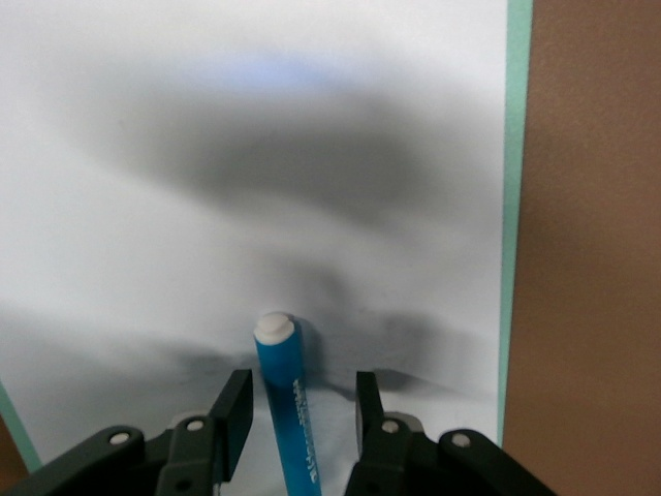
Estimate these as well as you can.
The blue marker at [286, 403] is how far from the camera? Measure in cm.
About 15.2 cm.

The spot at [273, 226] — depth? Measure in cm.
Roughly 14.4 cm.

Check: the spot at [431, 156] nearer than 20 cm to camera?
yes

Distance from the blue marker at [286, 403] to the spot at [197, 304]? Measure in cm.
The distance is about 5.1 cm.

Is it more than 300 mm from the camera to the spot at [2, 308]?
no

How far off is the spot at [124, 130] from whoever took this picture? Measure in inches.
Its depth is about 5.3 in.

